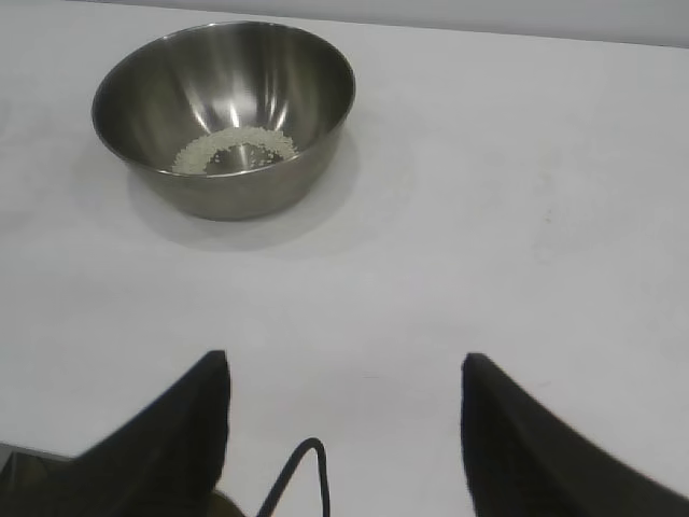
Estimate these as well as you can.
depth reading for the surface at [178, 136] - 509 millimeters
estimated depth of the surface at [613, 367] - 363 millimeters
camera-to-surface at [406, 492] distance - 316 millimeters
distance the surface at [576, 308] to the surface at [613, 367] - 48 millimeters
the surface at [191, 205] / the surface at [309, 262] distance - 106 millimeters
distance camera to the surface at [576, 308] - 393 millimeters
the surface at [191, 205] depth estimate - 441 millimeters
